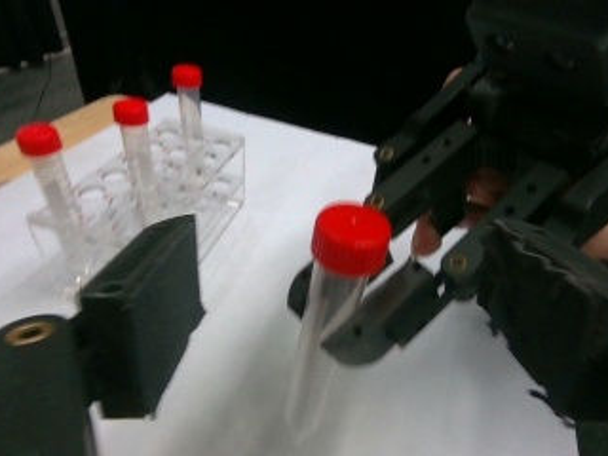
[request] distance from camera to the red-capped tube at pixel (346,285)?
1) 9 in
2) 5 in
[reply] 2) 5 in
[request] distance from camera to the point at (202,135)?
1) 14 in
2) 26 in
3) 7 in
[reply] 1) 14 in
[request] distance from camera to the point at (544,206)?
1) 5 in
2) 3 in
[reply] 1) 5 in
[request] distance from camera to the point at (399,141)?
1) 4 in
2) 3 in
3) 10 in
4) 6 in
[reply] 4) 6 in
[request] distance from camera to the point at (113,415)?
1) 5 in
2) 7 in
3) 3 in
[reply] 3) 3 in
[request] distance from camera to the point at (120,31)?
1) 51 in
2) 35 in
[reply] 1) 51 in
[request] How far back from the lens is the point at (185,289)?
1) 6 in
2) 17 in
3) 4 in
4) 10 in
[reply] 3) 4 in
